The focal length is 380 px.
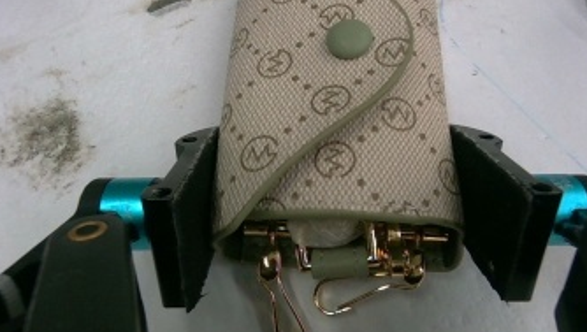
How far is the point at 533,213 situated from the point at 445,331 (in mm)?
41

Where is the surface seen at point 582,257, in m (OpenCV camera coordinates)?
(0.049, 0.015, 0.062)

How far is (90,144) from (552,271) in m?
0.136

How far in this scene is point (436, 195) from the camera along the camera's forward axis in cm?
7.9

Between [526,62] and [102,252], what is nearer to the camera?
[102,252]

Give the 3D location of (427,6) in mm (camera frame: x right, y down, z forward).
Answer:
(35, -42, 99)

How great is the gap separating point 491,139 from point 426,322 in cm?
4.7

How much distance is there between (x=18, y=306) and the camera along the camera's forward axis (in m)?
0.062

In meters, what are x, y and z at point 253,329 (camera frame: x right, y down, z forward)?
(-0.010, 0.040, 0.093)

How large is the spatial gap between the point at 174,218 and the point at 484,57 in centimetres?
11.5

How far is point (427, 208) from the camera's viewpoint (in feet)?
0.253

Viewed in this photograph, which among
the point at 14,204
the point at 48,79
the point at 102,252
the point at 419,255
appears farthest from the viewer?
the point at 48,79

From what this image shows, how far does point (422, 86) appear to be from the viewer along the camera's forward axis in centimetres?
8.6

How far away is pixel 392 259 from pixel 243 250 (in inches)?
1.42

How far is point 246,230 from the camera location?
0.282 feet

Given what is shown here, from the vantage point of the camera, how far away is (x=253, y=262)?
0.098 m

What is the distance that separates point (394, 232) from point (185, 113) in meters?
0.077

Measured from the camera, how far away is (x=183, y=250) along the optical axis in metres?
0.072

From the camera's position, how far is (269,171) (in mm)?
77

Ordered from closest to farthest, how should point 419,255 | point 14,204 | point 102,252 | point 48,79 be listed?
point 102,252 < point 419,255 < point 14,204 < point 48,79

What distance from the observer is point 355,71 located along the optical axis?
0.273ft

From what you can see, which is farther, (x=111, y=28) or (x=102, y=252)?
(x=111, y=28)

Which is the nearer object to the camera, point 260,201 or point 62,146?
point 260,201
